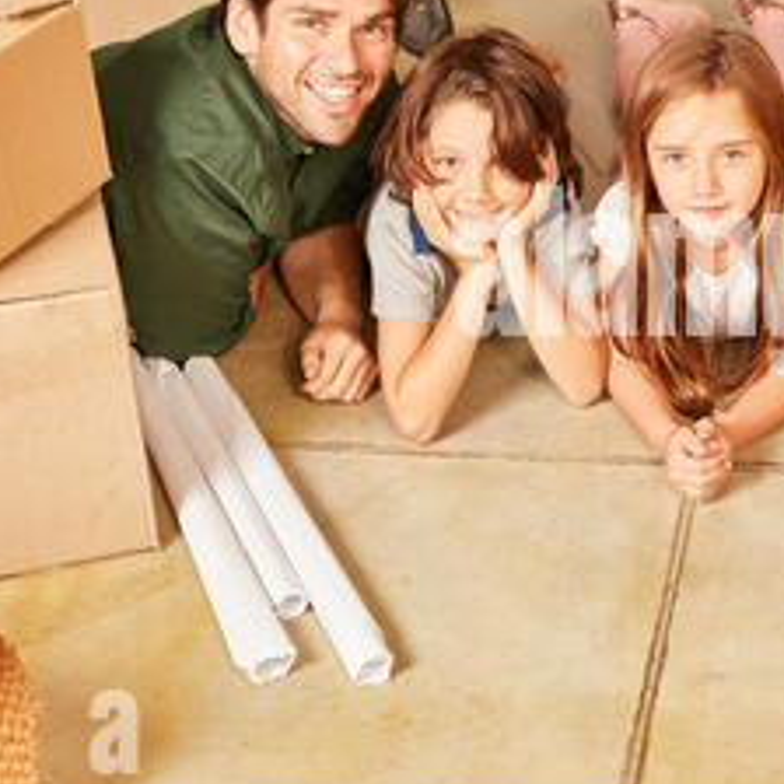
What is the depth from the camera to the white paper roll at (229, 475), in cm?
166.4
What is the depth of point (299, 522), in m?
1.60
